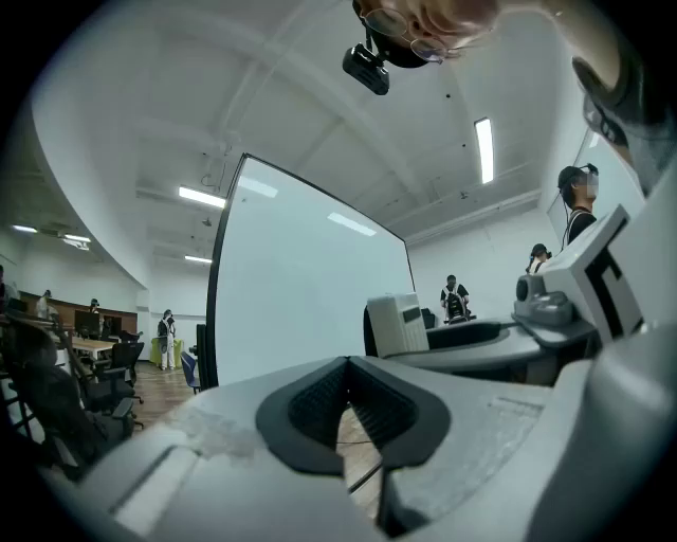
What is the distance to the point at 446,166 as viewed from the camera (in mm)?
2651

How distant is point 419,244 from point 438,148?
8.281ft

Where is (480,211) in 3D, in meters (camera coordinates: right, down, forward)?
(3.509, -1.578, 3.131)

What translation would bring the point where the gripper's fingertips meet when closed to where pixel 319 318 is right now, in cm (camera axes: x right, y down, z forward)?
(-8.6, 10.7, 44.9)

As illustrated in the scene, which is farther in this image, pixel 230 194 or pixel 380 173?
pixel 380 173

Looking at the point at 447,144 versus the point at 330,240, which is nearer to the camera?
the point at 330,240

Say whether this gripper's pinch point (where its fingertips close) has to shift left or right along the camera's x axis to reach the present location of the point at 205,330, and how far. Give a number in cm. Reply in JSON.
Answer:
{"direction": "left", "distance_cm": 32.9}

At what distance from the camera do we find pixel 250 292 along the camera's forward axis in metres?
0.411

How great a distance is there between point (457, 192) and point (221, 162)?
16.200 feet

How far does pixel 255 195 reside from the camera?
0.483 m

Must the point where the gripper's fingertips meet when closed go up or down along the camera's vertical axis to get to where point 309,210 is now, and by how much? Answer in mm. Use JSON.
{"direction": "up", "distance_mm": 324}

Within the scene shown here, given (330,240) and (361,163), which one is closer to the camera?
(330,240)

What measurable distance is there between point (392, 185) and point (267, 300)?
3.599 m

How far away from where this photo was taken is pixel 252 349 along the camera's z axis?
0.373m

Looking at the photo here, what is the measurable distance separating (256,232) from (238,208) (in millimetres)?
100

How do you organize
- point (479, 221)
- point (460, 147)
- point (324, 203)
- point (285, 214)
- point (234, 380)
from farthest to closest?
point (479, 221) > point (460, 147) > point (324, 203) > point (285, 214) > point (234, 380)

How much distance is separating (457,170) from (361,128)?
230.3 cm

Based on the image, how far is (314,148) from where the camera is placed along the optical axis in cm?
235.7

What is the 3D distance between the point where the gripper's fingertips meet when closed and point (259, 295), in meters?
0.401

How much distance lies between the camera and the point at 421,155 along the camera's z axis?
8.167 feet

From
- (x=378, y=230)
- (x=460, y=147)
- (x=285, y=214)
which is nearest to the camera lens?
(x=285, y=214)

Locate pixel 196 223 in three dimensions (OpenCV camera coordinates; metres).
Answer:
(-3.527, -1.205, 2.989)

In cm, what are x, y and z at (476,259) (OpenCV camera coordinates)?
(343.5, -34.9, 336.1)

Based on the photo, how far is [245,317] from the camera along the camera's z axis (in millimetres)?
386

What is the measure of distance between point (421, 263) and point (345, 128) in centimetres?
365.3

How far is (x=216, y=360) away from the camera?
0.299m

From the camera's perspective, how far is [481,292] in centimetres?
322.3
